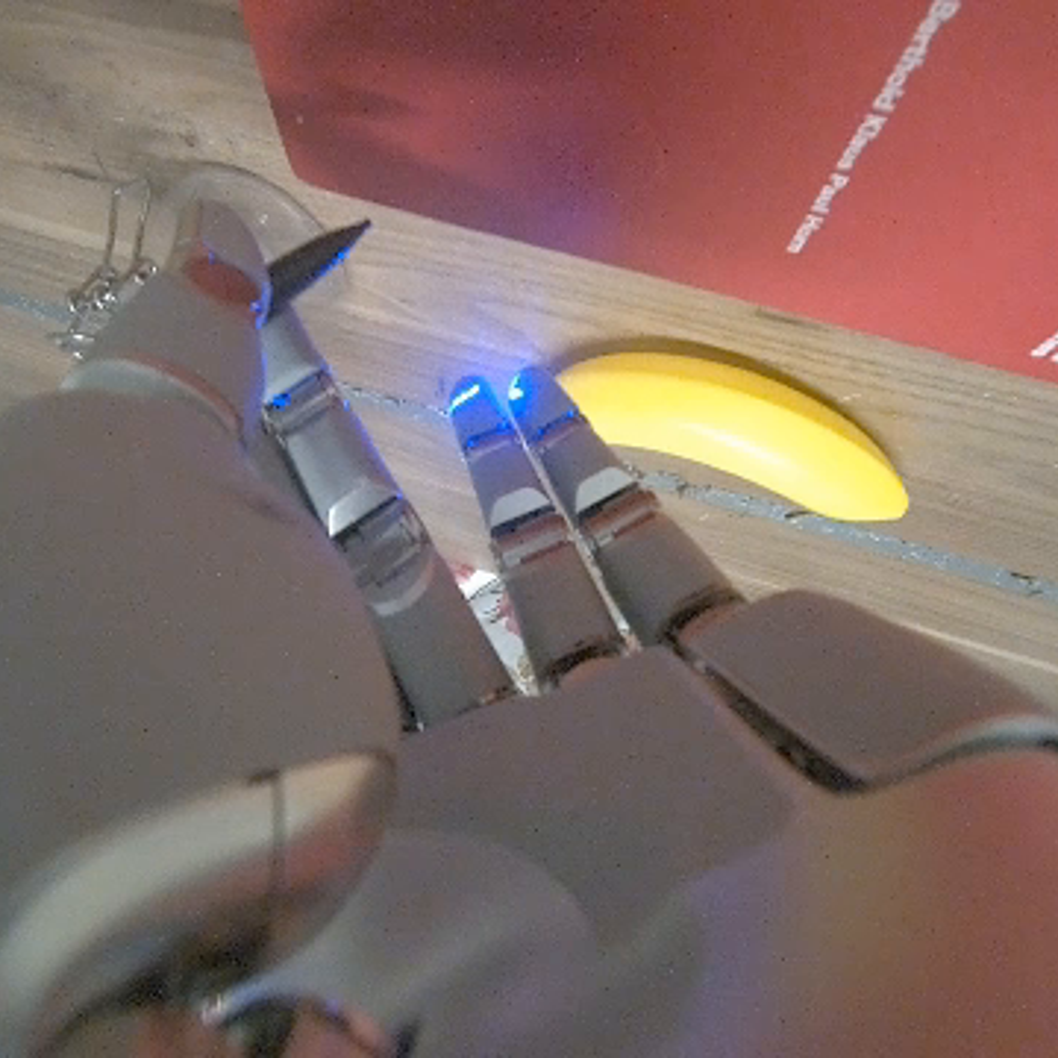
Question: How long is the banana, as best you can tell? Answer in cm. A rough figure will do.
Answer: 14 centimeters

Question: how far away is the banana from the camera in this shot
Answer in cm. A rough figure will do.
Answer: 25 centimeters

